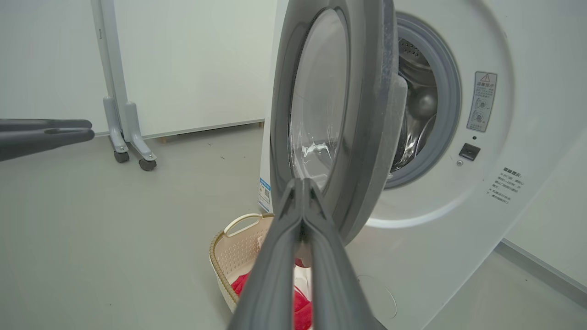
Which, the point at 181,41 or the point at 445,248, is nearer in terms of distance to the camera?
the point at 445,248

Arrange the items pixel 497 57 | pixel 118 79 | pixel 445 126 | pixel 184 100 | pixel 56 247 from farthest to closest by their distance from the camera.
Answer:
pixel 184 100 → pixel 118 79 → pixel 56 247 → pixel 445 126 → pixel 497 57

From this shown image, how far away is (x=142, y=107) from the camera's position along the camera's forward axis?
99.5 centimetres

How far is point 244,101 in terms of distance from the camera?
1258mm

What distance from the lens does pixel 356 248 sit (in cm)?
55.0

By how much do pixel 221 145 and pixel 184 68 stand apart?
0.46 metres

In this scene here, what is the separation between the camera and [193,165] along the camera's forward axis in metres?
1.12

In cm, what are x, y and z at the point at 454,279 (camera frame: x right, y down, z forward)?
(29.1, 17.5, 39.7)

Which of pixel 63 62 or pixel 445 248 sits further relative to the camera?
pixel 63 62

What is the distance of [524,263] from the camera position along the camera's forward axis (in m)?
0.76

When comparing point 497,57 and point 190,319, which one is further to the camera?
point 190,319

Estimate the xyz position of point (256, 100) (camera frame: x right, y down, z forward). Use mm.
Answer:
(-215, -478, 1295)

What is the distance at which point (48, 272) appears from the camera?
54.4 centimetres

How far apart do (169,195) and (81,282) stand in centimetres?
40.5

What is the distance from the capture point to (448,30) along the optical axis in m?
0.32

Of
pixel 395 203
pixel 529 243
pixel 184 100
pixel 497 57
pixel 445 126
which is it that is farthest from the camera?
pixel 184 100

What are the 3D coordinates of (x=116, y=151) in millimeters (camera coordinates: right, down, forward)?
(-777, -142, 969)

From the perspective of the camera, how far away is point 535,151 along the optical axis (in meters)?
0.28

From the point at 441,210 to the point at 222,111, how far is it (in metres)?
1.13

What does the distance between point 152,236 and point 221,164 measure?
53.1 centimetres

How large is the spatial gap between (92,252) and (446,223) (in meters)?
0.87

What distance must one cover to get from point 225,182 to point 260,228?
1.615ft

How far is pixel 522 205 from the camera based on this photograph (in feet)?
0.99
